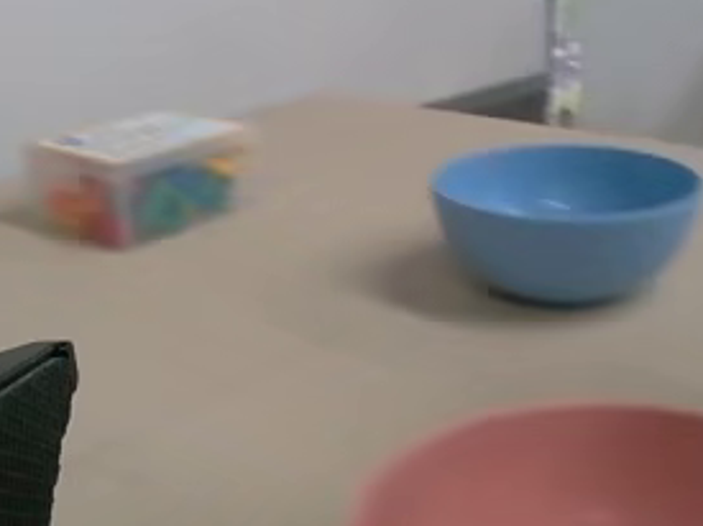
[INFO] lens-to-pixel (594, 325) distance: 46.2 cm
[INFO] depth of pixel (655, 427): 27.0 cm
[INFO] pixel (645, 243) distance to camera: 45.4 cm
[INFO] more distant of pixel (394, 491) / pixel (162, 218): pixel (162, 218)
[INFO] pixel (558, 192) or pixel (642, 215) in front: pixel (642, 215)
